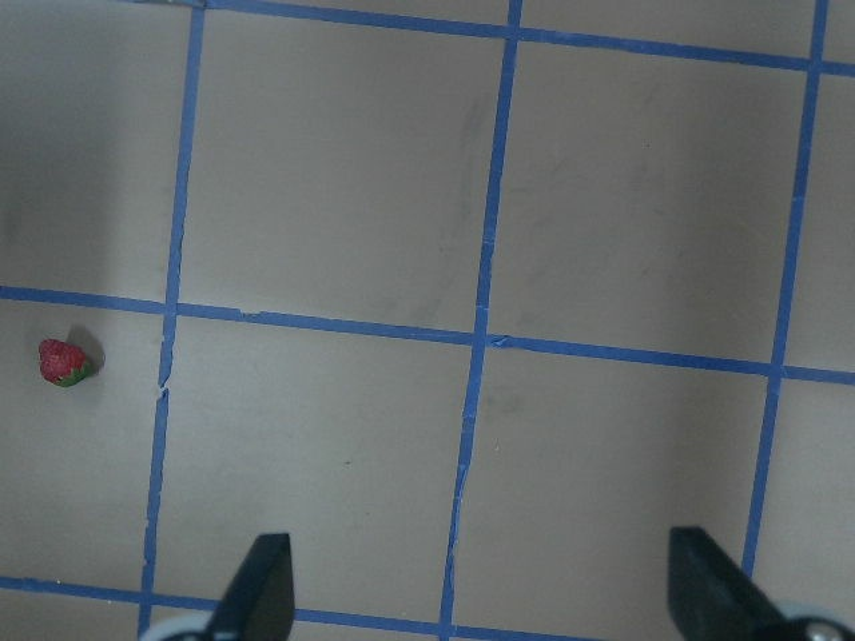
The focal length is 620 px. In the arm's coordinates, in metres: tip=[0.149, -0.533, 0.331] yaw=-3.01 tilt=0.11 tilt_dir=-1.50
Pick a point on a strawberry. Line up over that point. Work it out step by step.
Strawberry: at (63, 361)
Going straight down, the gripper lands at: (447, 399)
Offset right in the picture ≈ -0.285 m
Offset up in the picture ≈ 0.038 m
Picture right, in the arm's axes = (cos(yaw), sin(yaw)) = (cos(-3.01), sin(-3.01)) = (-0.991, -0.131)
Picture up, in the arm's axes = (-sin(yaw), cos(yaw)) = (0.131, -0.991)
Move = offset right · picture right + offset up · picture up = -0.285 · (-0.991, -0.131) + 0.038 · (0.131, -0.991) = (0.287, 0.000) m
Goal = tip + move = (0.149, -0.533) + (0.287, 0.000) = (0.436, -0.533) m
Length of the move = √(0.287² + 0.000²) = 0.287 m
Lined up to begin with (within 0.02 m)? 0.287 ≥ 0.02, so no
